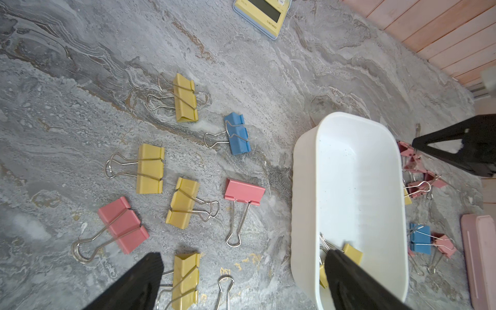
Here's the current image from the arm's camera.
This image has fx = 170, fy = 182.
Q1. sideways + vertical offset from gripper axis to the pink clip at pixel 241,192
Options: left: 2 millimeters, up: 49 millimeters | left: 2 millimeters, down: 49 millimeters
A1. left: 2 millimeters, down: 49 millimeters

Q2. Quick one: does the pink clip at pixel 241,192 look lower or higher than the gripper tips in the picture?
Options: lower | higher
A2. higher

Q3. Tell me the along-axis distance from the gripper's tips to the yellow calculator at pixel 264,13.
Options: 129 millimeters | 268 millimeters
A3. 268 millimeters

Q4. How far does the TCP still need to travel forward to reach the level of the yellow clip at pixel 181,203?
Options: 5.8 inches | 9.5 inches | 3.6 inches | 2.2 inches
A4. 3.6 inches

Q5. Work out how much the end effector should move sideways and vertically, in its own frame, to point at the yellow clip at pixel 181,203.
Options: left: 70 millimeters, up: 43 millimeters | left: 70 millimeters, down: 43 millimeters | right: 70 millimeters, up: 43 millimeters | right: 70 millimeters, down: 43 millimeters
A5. left: 70 millimeters, down: 43 millimeters

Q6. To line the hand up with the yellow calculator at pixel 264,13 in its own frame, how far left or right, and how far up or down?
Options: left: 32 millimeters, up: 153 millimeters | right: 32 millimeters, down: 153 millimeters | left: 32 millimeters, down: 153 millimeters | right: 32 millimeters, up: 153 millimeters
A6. right: 32 millimeters, up: 153 millimeters

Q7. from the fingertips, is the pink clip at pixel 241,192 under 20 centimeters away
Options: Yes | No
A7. Yes

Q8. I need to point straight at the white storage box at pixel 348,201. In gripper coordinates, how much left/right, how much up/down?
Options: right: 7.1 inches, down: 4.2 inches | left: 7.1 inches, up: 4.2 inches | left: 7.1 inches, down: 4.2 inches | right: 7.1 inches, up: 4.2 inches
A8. right: 7.1 inches, down: 4.2 inches

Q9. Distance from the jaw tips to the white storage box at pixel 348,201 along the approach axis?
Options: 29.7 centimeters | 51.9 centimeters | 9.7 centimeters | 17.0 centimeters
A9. 17.0 centimeters

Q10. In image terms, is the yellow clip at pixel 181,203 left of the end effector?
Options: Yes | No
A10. Yes

